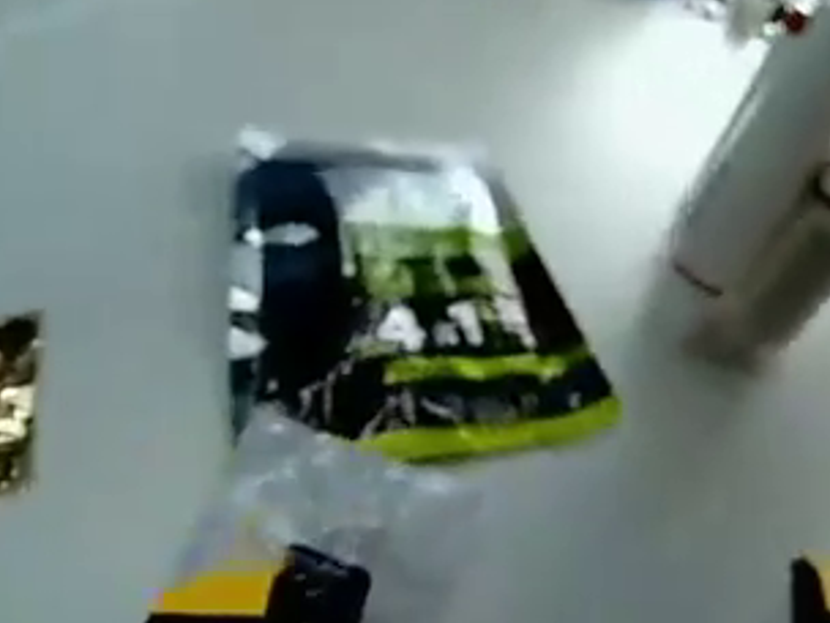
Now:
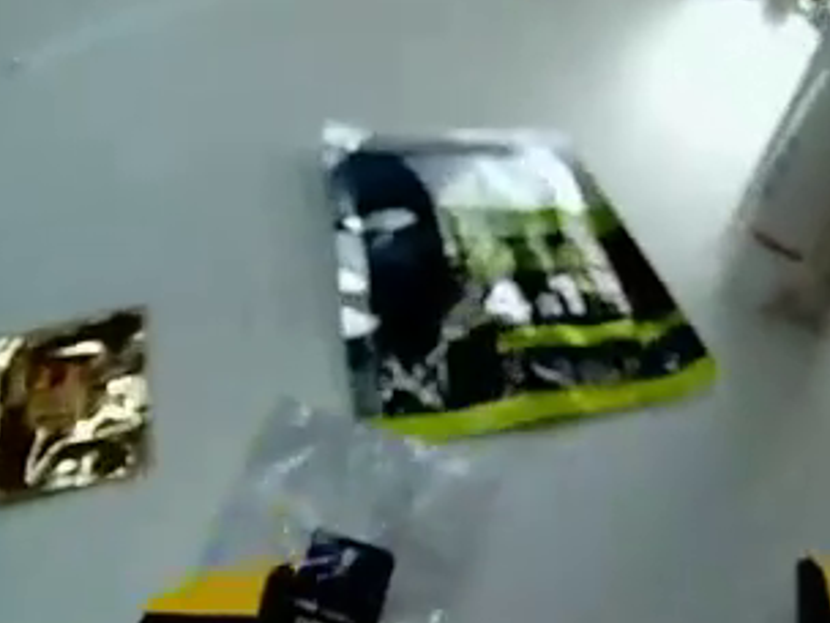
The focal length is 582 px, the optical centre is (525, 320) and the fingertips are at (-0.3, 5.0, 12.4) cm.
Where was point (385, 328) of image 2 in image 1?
[273, 350]
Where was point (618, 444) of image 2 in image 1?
[519, 482]
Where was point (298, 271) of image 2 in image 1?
[193, 285]
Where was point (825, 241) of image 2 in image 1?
[752, 275]
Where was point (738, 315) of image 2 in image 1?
[656, 349]
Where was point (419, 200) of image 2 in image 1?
[323, 215]
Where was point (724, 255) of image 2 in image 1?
[647, 284]
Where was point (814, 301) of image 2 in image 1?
[741, 337]
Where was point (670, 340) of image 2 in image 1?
[573, 376]
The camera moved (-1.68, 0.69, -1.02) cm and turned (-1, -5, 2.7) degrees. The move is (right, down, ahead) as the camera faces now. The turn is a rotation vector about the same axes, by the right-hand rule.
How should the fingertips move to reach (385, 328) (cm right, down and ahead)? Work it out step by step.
In image 1: (273, 350)
Lens distortion: too large to triangulate
Estimated depth ≈ 17.6 cm
Right of the camera = (x - centre x) · depth / focal length = (385 - 525) · 17.6 / 582 = -4.2 cm
Down from the camera = (y - centre y) · depth / focal length = (328 - 320) · 17.6 / 582 = 0.2 cm
Offset = (right, down, depth) - fingertips = (-4.2, 0.2, 17.6) - (-0.3, 5.0, 12.4) = (-3.9, -4.8, 5.2) cm
Between the fingers? no
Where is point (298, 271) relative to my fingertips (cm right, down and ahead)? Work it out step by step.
In image 1: (193, 285)
Lens distortion: too large to triangulate
Estimated depth ≈ 18.6 cm
Right of the camera ≈ -7.7 cm
Down from the camera ≈ -1.6 cm
Offset = (right, down, depth) - fingertips = (-7.7, -1.6, 18.6) - (-0.3, 5.0, 12.4) = (-7.4, -6.6, 6.2) cm
Between the fingers? no
